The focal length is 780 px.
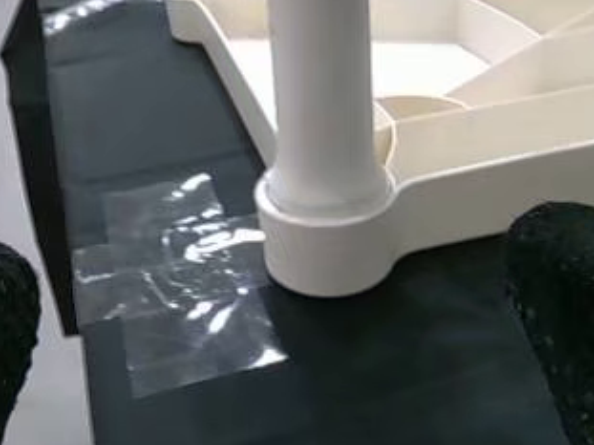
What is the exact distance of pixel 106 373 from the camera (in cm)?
30.0

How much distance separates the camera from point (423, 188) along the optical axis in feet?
1.082

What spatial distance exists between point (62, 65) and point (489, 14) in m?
0.320

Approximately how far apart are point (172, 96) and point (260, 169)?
127 millimetres

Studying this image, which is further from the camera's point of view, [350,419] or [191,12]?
[191,12]

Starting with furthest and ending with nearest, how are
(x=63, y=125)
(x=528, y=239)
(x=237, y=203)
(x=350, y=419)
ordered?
(x=63, y=125)
(x=237, y=203)
(x=350, y=419)
(x=528, y=239)

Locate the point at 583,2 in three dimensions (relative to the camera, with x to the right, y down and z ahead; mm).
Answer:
(186, -144, 521)

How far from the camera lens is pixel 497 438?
0.261 m

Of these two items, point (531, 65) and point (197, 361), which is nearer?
point (197, 361)

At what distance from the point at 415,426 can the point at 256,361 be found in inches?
2.56

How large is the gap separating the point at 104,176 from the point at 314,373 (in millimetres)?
205

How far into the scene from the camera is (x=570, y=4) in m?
0.523

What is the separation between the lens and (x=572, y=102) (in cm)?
39.1

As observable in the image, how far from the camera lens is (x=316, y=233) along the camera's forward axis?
31.4cm

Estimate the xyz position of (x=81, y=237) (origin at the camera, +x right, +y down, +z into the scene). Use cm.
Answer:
(-10.9, 0.8, 38.6)

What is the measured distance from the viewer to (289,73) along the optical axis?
0.955 feet

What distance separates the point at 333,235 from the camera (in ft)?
1.027

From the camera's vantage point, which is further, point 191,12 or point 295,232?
point 191,12

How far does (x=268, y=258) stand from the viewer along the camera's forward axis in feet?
1.117

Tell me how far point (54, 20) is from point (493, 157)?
46.7cm

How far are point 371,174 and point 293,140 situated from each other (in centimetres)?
3.4

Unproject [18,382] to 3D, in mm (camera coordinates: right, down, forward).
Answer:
(-36, 21, 97)

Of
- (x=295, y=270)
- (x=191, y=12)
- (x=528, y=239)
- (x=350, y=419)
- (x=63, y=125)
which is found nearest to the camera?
(x=528, y=239)
